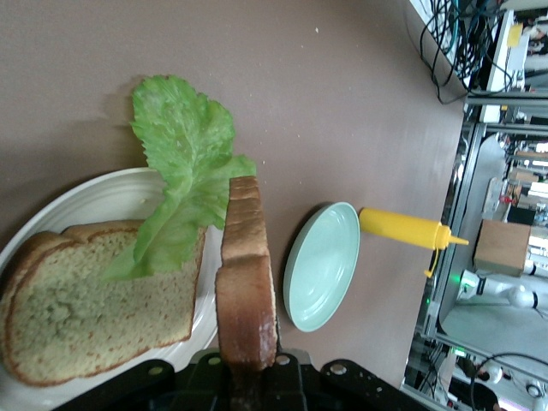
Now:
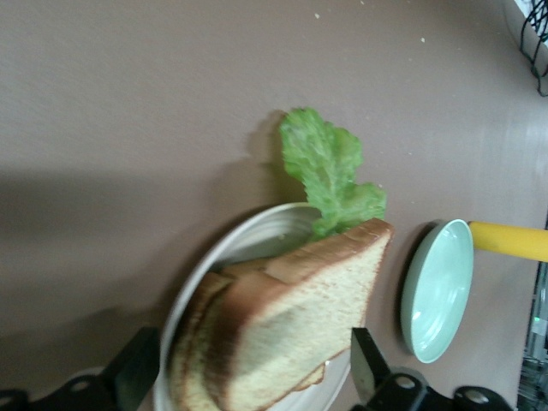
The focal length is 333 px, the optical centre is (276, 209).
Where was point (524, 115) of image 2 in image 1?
[423, 117]
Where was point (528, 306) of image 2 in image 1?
[421, 289]
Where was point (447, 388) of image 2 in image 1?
[330, 358]
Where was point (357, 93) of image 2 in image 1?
[239, 70]
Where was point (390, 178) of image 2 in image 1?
[276, 157]
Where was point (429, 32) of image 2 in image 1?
[324, 24]
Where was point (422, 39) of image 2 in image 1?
[316, 29]
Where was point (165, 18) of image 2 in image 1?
out of view
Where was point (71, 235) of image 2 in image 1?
out of view
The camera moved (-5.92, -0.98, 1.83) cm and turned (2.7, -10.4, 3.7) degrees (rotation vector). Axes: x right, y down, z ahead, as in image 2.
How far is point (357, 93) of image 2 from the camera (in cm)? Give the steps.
Same point in image 1: (239, 70)
Lens distortion: small
Without the rotation = (239, 70) rotated by (-2.7, 10.4, -3.7) degrees = (292, 90)
Parallax in x = 292 - 357 = -65 px
Pixels from centre = 292 - 276 = 16 px
Depth = (focal length × move right - pixels from centre × move ahead) / parallax = (333 × (-5.92) - 16 × 1.83) / (-65) = (-1971.36 - 29.28) / (-65) = -2000.64 / (-65) = 30.8 cm
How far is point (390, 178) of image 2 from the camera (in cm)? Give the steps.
Same point in image 1: (276, 157)
Lens distortion: small
Without the rotation = (276, 157) rotated by (-2.7, 10.4, -3.7) degrees = (334, 170)
Parallax in x = 334 - 390 = -56 px
Pixels from centre = 334 - 276 = 58 px
Depth = (focal length × move right - pixels from centre × move ahead) / parallax = (333 × (-5.92) - 58 × 1.83) / (-56) = (-1971.36 - 106.14) / (-56) = -2077.5 / (-56) = 37.1 cm
